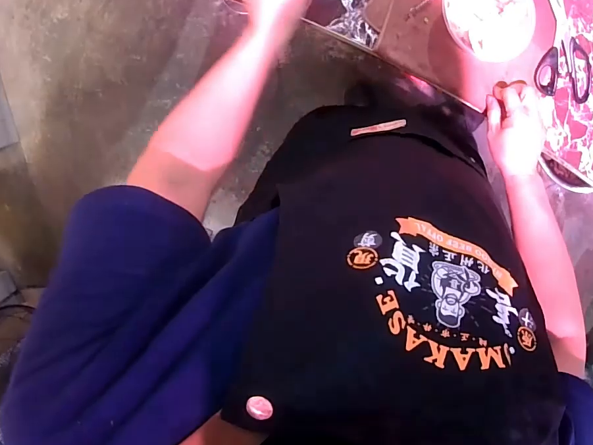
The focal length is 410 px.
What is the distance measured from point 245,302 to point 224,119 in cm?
24.7

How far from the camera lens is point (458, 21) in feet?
1.503

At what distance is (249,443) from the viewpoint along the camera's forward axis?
0.183 metres

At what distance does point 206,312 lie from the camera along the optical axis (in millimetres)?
228

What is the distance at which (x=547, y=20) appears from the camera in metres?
0.467

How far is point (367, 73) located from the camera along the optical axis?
131.0cm

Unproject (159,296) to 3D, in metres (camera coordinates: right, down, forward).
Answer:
(-0.081, 0.046, 0.231)

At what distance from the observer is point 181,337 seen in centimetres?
21.4

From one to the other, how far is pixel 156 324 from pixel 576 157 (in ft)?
2.159

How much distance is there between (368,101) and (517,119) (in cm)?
87.3

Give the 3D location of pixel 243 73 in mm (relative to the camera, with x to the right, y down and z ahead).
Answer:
(-58, -168, 432)

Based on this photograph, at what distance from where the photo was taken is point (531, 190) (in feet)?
1.530

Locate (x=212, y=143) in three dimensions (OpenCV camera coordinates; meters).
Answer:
(-0.088, -0.083, 0.415)

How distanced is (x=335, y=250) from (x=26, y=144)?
1942mm

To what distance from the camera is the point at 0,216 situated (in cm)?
188.2

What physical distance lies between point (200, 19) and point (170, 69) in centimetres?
23.4

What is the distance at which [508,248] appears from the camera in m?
0.324

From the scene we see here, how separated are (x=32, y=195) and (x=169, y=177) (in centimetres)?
183.6
